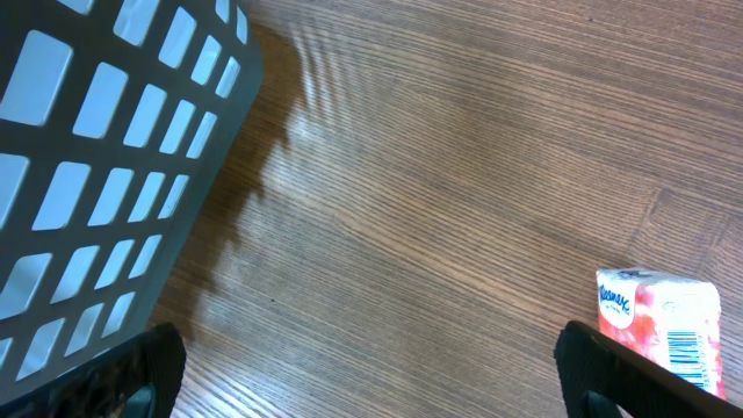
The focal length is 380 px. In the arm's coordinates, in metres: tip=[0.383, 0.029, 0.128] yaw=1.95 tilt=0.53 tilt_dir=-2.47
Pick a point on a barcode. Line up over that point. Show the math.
Barcode: pixel (685, 350)
Going straight down, the gripper lands at: (408, 276)
Offset right in the picture ≈ 0.122 m
Offset up in the picture ≈ -0.021 m
Picture right, in the arm's axes = (cos(yaw), sin(yaw)) = (cos(1.95), sin(1.95)) = (-0.370, 0.929)
Picture up, in the arm's axes = (-sin(yaw), cos(yaw)) = (-0.929, -0.370)
Move = offset right × picture right + offset up × picture up = 0.122 × (-0.370, 0.929) + (-0.021) × (-0.929, -0.370) = (-0.026, 0.121) m
Target = tip + move = (0.383, 0.029) + (-0.026, 0.121) = (0.357, 0.150) m
Distance to move = √((-0.026)² + 0.121²) = 0.124 m
Lined up already (within 0.02 m)? 0.124 ≥ 0.02, so no
